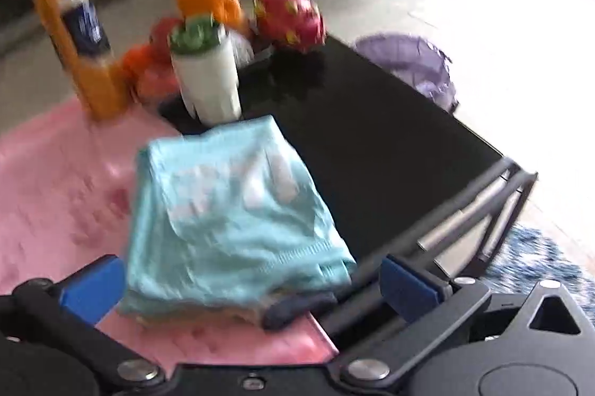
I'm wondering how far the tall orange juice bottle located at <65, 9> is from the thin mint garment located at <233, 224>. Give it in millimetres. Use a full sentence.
The tall orange juice bottle located at <65, 9> lies at a distance from the thin mint garment located at <233, 224> of about 403 mm.
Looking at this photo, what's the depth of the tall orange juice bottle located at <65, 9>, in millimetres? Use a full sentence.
From the viewpoint of this photo, the tall orange juice bottle located at <65, 9> is 507 mm away.
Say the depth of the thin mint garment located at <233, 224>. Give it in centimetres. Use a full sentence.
Relative to the camera, the thin mint garment located at <233, 224> sits at a depth of 40.9 cm.
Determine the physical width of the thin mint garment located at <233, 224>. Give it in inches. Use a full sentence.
For the thin mint garment located at <233, 224>, the width is 8.6 in.
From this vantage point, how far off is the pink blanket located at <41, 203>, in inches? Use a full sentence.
The estimated depth of the pink blanket located at <41, 203> from the camera is 22.3 in.
